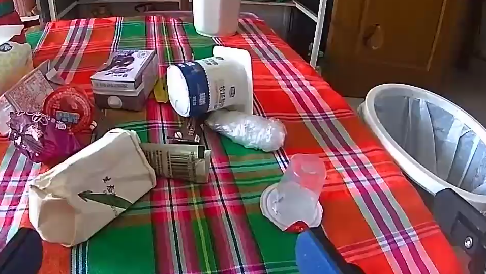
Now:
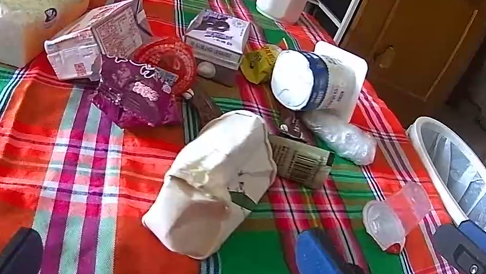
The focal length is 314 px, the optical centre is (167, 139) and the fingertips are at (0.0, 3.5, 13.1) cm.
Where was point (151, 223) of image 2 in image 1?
[33, 223]
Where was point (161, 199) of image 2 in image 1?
[30, 204]
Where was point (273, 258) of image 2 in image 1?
[144, 246]
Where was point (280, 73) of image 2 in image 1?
[170, 88]
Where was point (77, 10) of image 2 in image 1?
[15, 79]
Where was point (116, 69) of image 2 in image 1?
[18, 121]
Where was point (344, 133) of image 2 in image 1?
[243, 125]
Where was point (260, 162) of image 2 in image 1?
[132, 168]
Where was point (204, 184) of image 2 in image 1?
[46, 187]
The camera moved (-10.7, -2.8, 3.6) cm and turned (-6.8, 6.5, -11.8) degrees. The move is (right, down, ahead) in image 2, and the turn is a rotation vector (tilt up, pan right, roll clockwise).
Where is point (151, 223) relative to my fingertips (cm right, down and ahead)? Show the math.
Same point in image 1: (33, 223)
Lens distortion: too large to triangulate
Estimated depth ~ 14.3 cm
Right of the camera = (x - centre x) * depth / focal length = (151 - 167) * 14.3 / 314 = -0.7 cm
Down from the camera = (y - centre y) * depth / focal length = (223 - 139) * 14.3 / 314 = 3.8 cm
Offset = (right, down, depth) - fingertips = (-0.7, 3.8, 14.3) - (0.0, 3.5, 13.1) = (-0.7, 0.3, 1.2) cm
Between the fingers? maybe
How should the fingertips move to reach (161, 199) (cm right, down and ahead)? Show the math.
Same point in image 1: (30, 204)
Lens distortion: too large to triangulate
Estimated depth ~ 13.6 cm
Right of the camera = (x - centre x) * depth / focal length = (161 - 167) * 13.6 / 314 = -0.3 cm
Down from the camera = (y - centre y) * depth / focal length = (199 - 139) * 13.6 / 314 = 2.6 cm
Offset = (right, down, depth) - fingertips = (-0.3, 2.6, 13.6) - (0.0, 3.5, 13.1) = (-0.3, -0.9, 0.5) cm
Between the fingers? maybe
